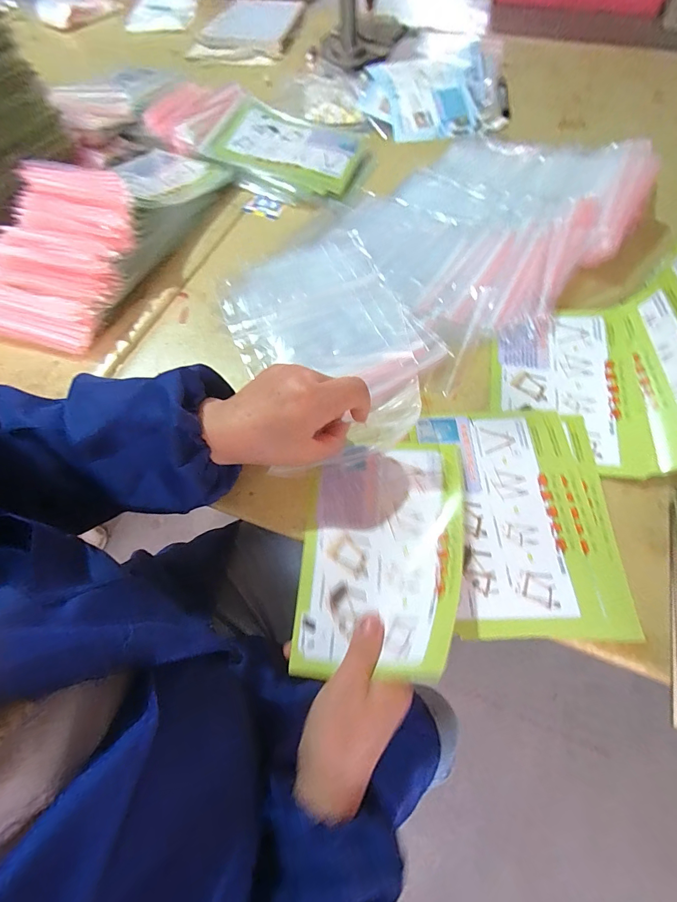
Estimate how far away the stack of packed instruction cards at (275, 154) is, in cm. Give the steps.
Edges: (220, 128), (356, 173)
Actual size ≈ 22.8 cm
Size in pixels = √((356 − 220)² + (173 − 128)²) = 143 px
Focal length ≈ 370 px
Distance from the camera = focal length × actual size / size in pixels = 370 × 22.8 / 143 = 59.0 cm
